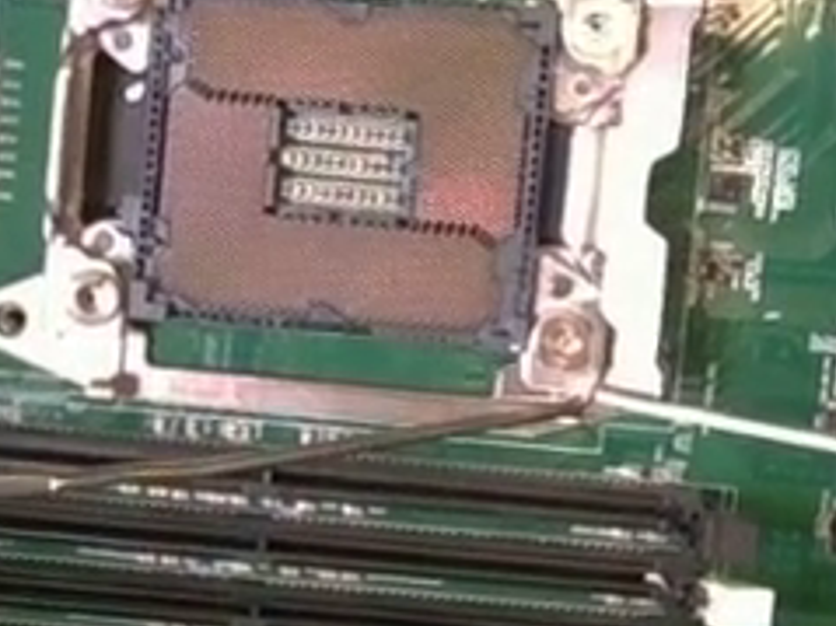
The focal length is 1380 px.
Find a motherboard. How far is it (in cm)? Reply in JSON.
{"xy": [543, 201], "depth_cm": 20.9}
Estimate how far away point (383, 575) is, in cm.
21.0
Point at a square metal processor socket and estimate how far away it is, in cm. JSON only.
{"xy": [348, 141], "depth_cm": 20.7}
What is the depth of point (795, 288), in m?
0.210
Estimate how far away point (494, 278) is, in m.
0.207
